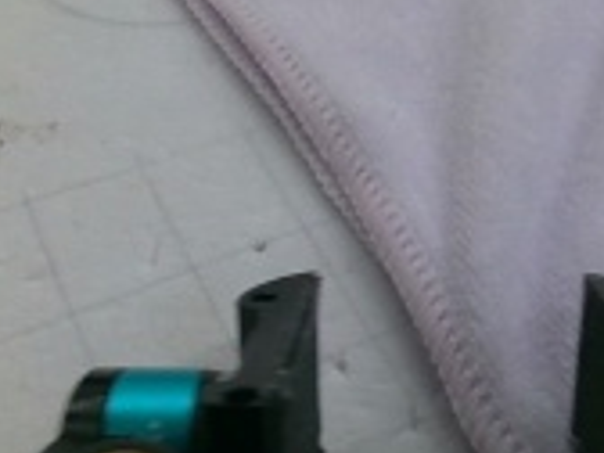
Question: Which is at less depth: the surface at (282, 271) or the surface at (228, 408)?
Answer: The surface at (228, 408)

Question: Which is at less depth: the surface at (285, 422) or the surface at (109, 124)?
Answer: The surface at (285, 422)

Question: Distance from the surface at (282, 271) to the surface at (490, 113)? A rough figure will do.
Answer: ~6 centimetres

